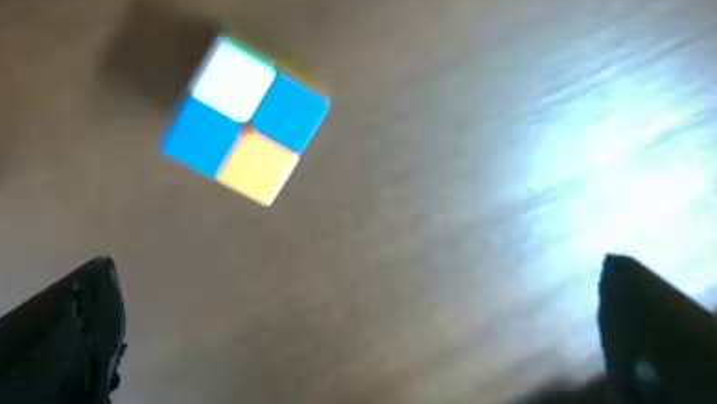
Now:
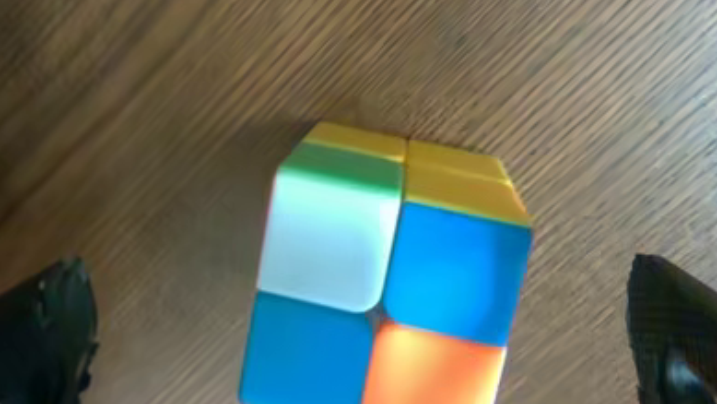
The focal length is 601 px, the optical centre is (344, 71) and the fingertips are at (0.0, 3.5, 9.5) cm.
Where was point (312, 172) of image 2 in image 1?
[238, 46]
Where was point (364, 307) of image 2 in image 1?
[241, 120]
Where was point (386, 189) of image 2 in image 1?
[269, 66]
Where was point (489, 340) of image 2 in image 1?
[293, 149]
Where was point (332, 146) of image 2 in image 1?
[241, 43]
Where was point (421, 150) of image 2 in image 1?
[283, 62]
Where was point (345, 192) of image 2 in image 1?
[252, 61]
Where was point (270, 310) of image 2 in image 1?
[194, 108]
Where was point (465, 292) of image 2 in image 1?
[289, 124]
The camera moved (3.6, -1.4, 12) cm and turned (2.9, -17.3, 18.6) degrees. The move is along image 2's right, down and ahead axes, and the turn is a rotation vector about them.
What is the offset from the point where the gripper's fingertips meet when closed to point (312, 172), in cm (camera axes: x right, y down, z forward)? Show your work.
Same point in image 1: (238, 46)
Lens distortion: small
With the camera's turn undone = (238, 46) rotated by (-2.9, 17.3, -18.6) degrees = (420, 82)
Parallax in x = 420 - 312 = 108 px
Pixels from centre = 420 - 344 = 76 px
Depth = (focal length * move right - pixels from centre * move ahead) / parallax = (601 * 3.6 - 76 * 12) / 108 = (2163.6 - 912) / 108 = 1251.6 / 108 = 11.6 cm
Right of the camera = (x - centre x) * depth / focal length = (312 - 344) * 11.6 / 601 = -0.6 cm
Down from the camera = (y - centre y) * depth / focal length = (172 - 71) * 11.6 / 601 = 1.9 cm
From the fingertips = (right, down, depth) - fingertips = (-0.6, 1.9, 11.6) - (0.0, 3.5, 9.5) = (-0.6, -1.6, 2.1) cm
Would closing now pinch that exact spot? no
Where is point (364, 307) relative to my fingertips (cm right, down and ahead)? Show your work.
Same point in image 1: (241, 120)
Lens distortion: small
With the camera's turn undone = (241, 120) rotated by (-2.9, 17.3, -18.6) degrees = (447, 151)
Parallax in y = 151 - 307 = -156 px
Pixels from centre = 151 - 71 = 80 px
Depth = (focal length * move down - pixels from centre * move ahead) / parallax = (601 * (-1.4) - 80 * 12) / (-156) = (-841.4 - 960) / (-156) = -1801.4 / (-156) = 11.5 cm
Right of the camera = (x - centre x) * depth / focal length = (364 - 344) * 11.5 / 601 = 0.4 cm
Down from the camera = (y - centre y) * depth / focal length = (307 - 71) * 11.5 / 601 = 4.5 cm
From the fingertips = (right, down, depth) - fingertips = (0.4, 4.5, 11.5) - (0.0, 3.5, 9.5) = (0.4, 1.0, 2.0) cm
Would closing now pinch that exact spot? maybe
